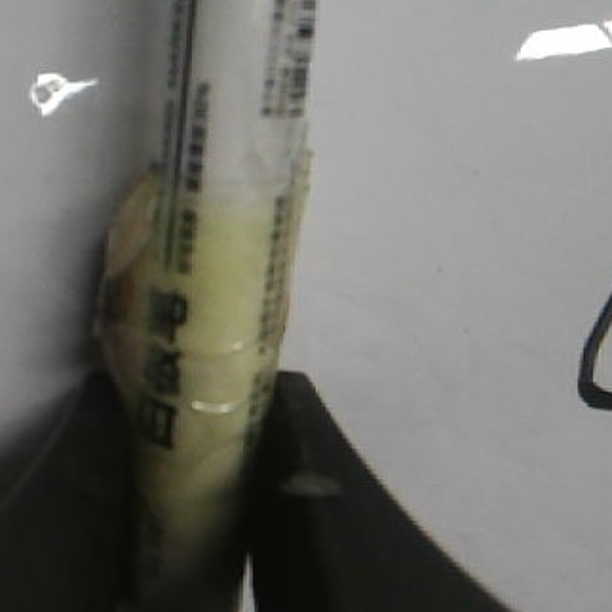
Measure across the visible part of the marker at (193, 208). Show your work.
Physical size: about 1.9 cm
Opposite edges: (130, 198), (297, 225)
Apparent size = sqrt((297 - 130)^2 + (225 - 198)^2) = 169 px
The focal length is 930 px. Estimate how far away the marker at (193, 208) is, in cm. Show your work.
Distance = focal length * physical size / apparent size = 930 * 1.9 / 169 = 10.5 cm
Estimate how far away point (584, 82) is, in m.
0.138
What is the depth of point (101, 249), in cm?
12.5
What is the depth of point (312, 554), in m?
0.077
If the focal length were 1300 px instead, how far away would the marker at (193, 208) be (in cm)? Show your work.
Distance = focal length * physical size / apparent size = 1300 * 1.9 / 169 = 14.6 cm
